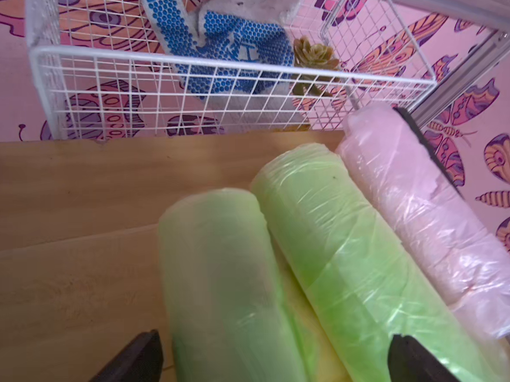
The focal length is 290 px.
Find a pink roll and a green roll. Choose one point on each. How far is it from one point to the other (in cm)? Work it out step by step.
Pink roll: at (480, 281), depth: about 15.0 cm
Green roll: at (373, 298), depth: about 12.0 cm
Gap across the image: about 6.5 cm
Depth gap = 15.0 - 12.0 = 3.0 cm
Total distance = sqrt(gap across the image^2 + depth gap^2) = sqrt(6.5^2 + 3.0^2) = 7.2 cm
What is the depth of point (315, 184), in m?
0.137
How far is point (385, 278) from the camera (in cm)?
12.3
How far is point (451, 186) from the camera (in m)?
0.178
